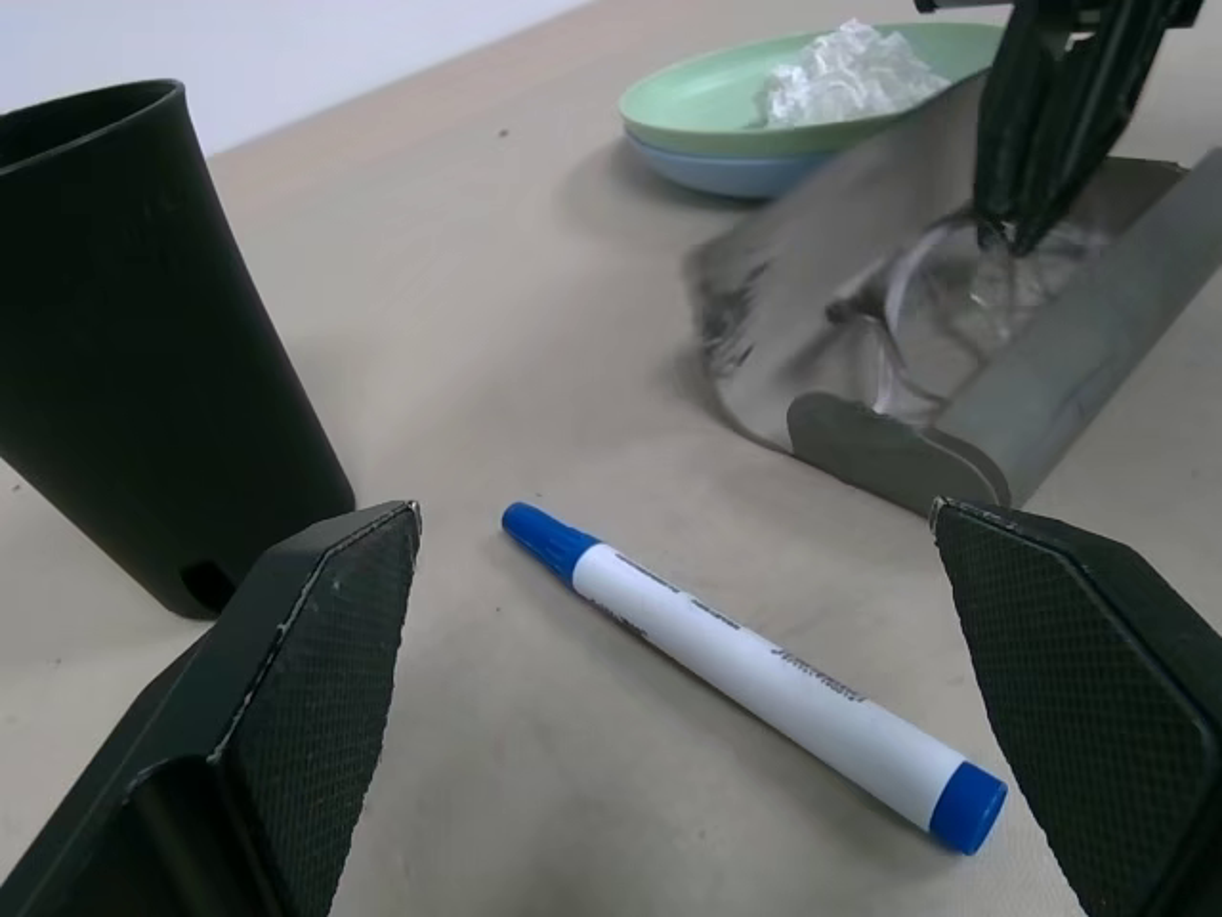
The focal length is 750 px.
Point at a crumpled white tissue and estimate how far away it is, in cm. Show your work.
Position in the image: (842, 67)
Opposite edges: (759, 88), (921, 59)
Size in the image = sqrt((921 - 759)**2 + (88 - 59)**2) = 165 px
Physical size ~ 6.7 cm
Distance from the camera = focal length * physical size / size in the image = 750 * 6.7 / 165 = 30.5 cm
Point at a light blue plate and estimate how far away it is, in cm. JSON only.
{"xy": [736, 172], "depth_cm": 29.5}
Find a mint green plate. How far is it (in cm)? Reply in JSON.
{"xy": [716, 107], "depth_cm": 39.5}
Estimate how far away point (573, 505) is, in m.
0.190
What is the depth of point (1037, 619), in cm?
7.7
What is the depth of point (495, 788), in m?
0.136
